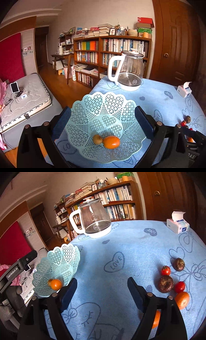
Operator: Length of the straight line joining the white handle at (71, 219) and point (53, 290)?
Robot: approx 0.334 m
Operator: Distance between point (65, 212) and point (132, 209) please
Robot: They're about 2.102 m apart.
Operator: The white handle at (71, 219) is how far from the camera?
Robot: Looks like 0.354 m.
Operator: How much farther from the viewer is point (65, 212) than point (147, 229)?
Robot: Looks like 1.686 m.
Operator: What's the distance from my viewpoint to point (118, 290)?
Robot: Depth: 0.171 m.
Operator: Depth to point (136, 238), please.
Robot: I'd estimate 0.292 m.
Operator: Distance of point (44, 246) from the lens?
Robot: I'd estimate 2.978 m.
